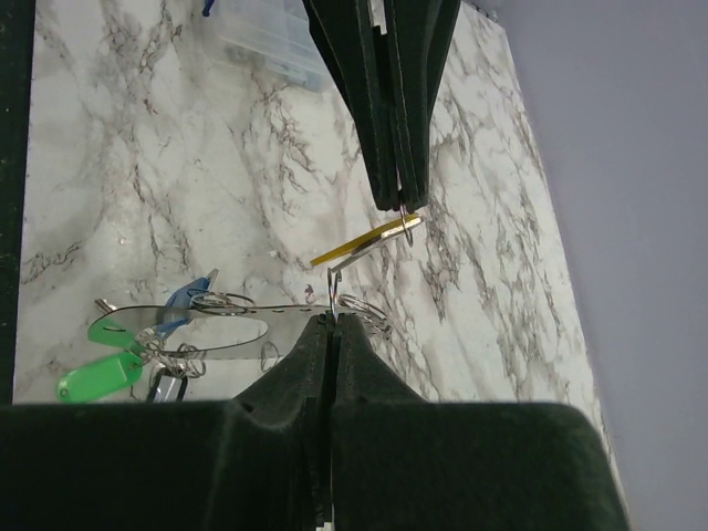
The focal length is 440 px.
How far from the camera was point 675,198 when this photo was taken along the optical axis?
0.60 metres

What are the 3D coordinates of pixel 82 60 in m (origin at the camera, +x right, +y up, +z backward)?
(-0.207, 0.157, -0.322)

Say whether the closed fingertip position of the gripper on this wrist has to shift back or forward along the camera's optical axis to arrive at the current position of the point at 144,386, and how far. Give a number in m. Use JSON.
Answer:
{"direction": "forward", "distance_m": 0.140}

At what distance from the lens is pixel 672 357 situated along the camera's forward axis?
0.59 metres

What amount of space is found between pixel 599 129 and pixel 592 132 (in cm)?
1.0

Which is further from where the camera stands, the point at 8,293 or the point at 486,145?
the point at 486,145

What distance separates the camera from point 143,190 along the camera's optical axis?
324mm

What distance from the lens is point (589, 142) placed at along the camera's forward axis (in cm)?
69.8

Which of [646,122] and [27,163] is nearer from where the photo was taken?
[27,163]

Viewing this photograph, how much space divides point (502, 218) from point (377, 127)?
544 millimetres

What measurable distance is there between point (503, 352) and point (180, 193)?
0.41 meters

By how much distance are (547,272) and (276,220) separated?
45.4 centimetres

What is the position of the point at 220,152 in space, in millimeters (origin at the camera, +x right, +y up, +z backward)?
(-118, 100, -372)

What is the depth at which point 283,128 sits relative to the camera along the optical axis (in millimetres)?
421

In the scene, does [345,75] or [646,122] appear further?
[646,122]

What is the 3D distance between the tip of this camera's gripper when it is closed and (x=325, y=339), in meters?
0.03

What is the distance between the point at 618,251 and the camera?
2.148 feet

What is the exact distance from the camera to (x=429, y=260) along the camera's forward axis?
49.9 centimetres

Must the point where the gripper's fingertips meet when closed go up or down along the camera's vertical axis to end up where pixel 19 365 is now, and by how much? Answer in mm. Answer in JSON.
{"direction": "down", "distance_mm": 38}

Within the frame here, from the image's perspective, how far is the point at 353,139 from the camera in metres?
0.48

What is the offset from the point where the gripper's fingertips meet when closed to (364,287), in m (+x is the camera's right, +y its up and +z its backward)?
(0.013, 0.001, -0.280)

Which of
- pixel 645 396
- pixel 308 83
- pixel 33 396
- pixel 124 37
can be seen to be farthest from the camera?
pixel 645 396

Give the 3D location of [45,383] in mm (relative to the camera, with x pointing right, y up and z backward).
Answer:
(-188, -69, -258)

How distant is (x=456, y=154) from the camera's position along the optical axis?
0.59m

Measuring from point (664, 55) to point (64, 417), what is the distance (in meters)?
0.81

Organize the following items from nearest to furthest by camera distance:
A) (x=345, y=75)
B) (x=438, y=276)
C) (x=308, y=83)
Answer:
(x=345, y=75), (x=308, y=83), (x=438, y=276)

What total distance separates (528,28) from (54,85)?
782 millimetres
